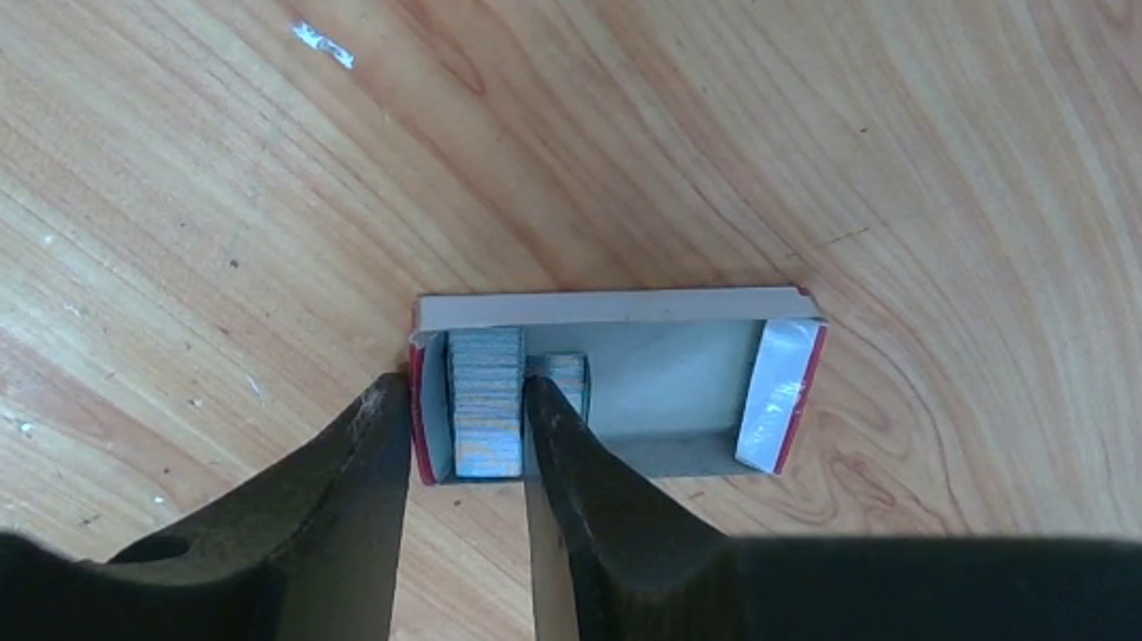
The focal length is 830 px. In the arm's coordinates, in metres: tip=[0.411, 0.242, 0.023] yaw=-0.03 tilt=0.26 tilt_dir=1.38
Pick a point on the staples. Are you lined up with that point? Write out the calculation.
Staples: at (488, 401)
Spot straight below the gripper: (465, 397)
Gap right in the image ≈ 0.004 m
Gap up in the image ≈ 0.003 m
Image right, in the arm's axes = (cos(yaw), sin(yaw)) = (cos(-0.03), sin(-0.03)) = (1.000, -0.030)
Image up, in the arm's axes = (-sin(yaw), cos(yaw)) = (0.030, 1.000)
Move = gap right · image right + gap up · image up = 0.004 · (1.000, -0.030) + 0.003 · (0.030, 1.000) = (0.004, 0.003) m
Goal = tip + move = (0.411, 0.242) + (0.004, 0.003) = (0.415, 0.245) m
Distance to move = √(0.004² + 0.003²) = 0.005 m
Lined up (within 0.02 m)? 0.005 < 0.02, so yes
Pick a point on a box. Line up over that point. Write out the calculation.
Box: at (657, 309)
Spot straight below the gripper: (465, 397)
Gap right in the image ≈ 0.032 m
Gap up in the image ≈ 0.020 m
Image right, in the arm's axes = (cos(yaw), sin(yaw)) = (cos(-0.03), sin(-0.03)) = (1.000, -0.030)
Image up, in the arm's axes = (-sin(yaw), cos(yaw)) = (0.030, 1.000)
Move = gap right · image right + gap up · image up = 0.032 · (1.000, -0.030) + 0.020 · (0.030, 1.000) = (0.033, 0.019) m
Goal = tip + move = (0.411, 0.242) + (0.033, 0.019) = (0.444, 0.261) m
Distance to move = √(0.033² + 0.019²) = 0.038 m
Lined up before the move (within 0.02 m)? 0.038 ≥ 0.02, so no
